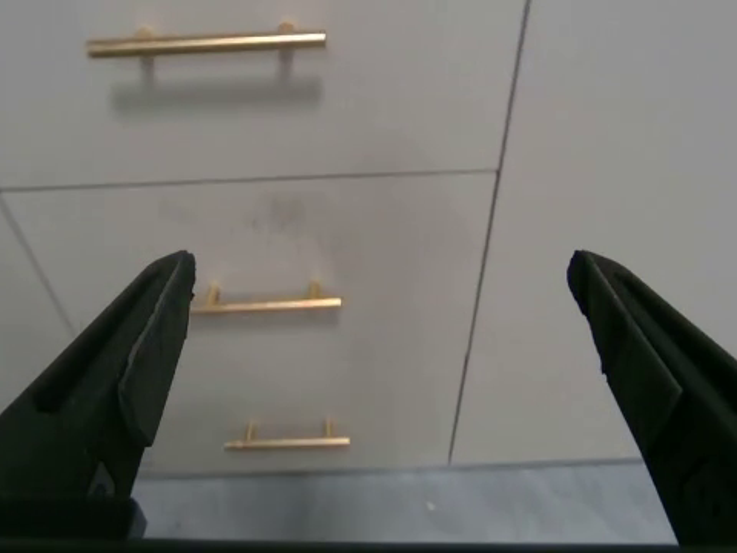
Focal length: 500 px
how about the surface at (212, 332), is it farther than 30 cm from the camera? Yes.
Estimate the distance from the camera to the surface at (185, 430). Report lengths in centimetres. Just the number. 66.1
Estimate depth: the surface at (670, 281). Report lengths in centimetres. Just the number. 55.9
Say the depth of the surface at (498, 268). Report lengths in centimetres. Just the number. 51.6
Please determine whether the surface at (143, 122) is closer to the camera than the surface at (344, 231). Yes.
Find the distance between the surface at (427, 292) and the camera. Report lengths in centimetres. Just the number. 53.0
